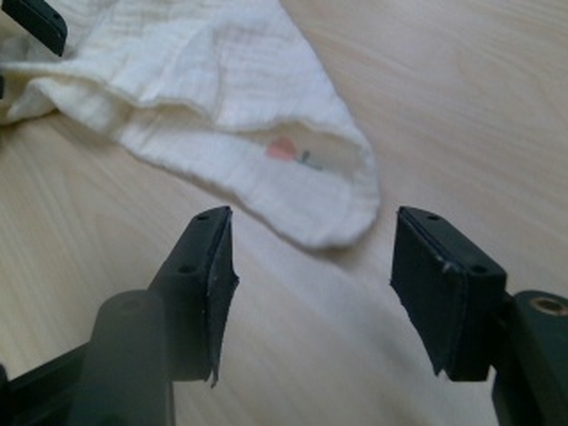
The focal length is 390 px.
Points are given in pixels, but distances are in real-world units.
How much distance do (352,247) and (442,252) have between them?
73mm

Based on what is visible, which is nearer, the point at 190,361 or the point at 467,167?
the point at 190,361

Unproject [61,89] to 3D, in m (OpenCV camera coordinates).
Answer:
(-0.125, -0.069, 0.213)

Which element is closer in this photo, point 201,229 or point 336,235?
point 201,229

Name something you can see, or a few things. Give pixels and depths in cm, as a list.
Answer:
- small pink label [284,149]: 18.0 cm

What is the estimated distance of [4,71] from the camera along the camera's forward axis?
21.9 centimetres

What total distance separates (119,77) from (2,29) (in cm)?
14.9

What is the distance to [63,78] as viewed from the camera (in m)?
0.22

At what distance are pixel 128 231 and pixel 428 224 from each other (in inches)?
5.23

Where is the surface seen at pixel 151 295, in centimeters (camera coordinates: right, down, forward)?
(-2.4, 1.5, 6.9)

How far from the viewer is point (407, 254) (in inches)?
3.73

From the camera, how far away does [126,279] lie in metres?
0.16

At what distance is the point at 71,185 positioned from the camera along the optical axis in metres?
0.19

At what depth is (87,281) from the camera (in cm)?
16.4

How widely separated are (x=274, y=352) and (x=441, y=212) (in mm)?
84

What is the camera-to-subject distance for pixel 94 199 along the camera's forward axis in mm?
186

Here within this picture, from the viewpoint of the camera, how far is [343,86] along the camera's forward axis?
0.637 feet

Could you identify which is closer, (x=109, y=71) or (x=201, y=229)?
(x=201, y=229)
